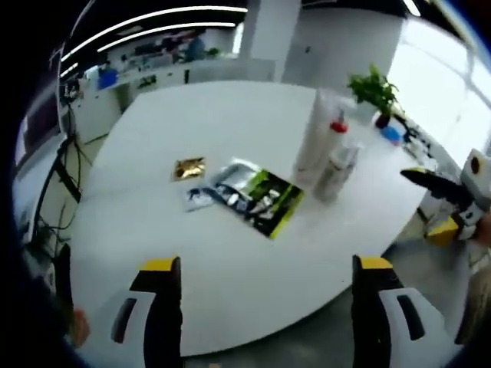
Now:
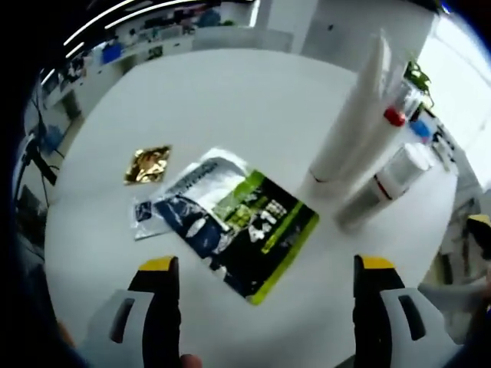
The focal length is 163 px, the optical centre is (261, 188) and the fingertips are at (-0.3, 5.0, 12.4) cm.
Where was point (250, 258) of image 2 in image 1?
[265, 215]
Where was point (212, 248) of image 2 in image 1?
[244, 209]
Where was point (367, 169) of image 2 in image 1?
[328, 161]
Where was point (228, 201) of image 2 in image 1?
[248, 185]
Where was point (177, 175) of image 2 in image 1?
[214, 173]
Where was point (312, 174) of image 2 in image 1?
[296, 166]
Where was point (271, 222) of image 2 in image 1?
[276, 195]
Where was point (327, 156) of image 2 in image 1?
[303, 153]
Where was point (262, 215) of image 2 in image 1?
[270, 191]
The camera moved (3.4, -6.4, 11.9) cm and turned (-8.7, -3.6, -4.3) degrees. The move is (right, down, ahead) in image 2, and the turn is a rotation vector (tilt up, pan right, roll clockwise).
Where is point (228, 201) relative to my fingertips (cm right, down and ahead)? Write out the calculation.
Same point in image 1: (248, 185)
Lens distortion: small
With the camera's turn undone = (248, 185) rotated by (8.7, 3.6, 4.3) degrees = (259, 159)
Parallax in y = 159 - 201 = -42 px
Pixels from centre = 159 - 188 = -29 px
Depth = (focal length * move down - pixels from centre * move ahead) / parallax = (163 * (-6.4) - (-29) * 11.9) / (-42) = (-1043.2 - (-345.1)) / (-42) = -698.1 / (-42) = 16.6 cm
Right of the camera = (x - centre x) * depth / focal length = (228 - 261) * 16.6 / 163 = -3.4 cm
Down from the camera = (y - centre y) * depth / focal length = (201 - 188) * 16.6 / 163 = 1.3 cm
From the fingertips = (right, down, depth) - fingertips = (-3.4, 1.3, 16.6) - (-0.3, 5.0, 12.4) = (-3.1, -3.7, 4.2) cm
Between the fingers? no
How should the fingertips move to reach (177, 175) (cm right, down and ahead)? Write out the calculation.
Same point in image 1: (214, 173)
Lens distortion: too large to triangulate
Depth by eye ~ 17.9 cm
Right of the camera ~ -10.2 cm
Down from the camera ~ -1.6 cm
From the fingertips = (right, down, depth) - fingertips = (-10.2, -1.6, 17.9) - (-0.3, 5.0, 12.4) = (-9.9, -6.6, 5.5) cm
Between the fingers? no
